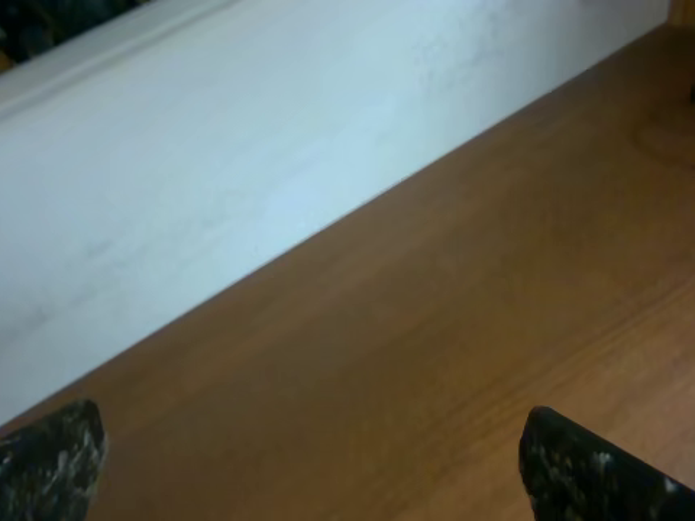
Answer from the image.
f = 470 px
Weighing point (422,81) against point (280,410) for camera distance, the nearer is point (280,410).
Weighing point (623,212) against point (183,453) for camera distance, the nearer is point (183,453).
Weighing point (212,256) against point (125,447) for camera distance, the nearer is point (125,447).
The camera depth at point (561,155) is 0.759 m.
A string stretched from point (422,81) to point (212,256) would measure 0.418 m.
Measured in 3D, the distance from point (280,410) to point (561,155) is 0.577 m.
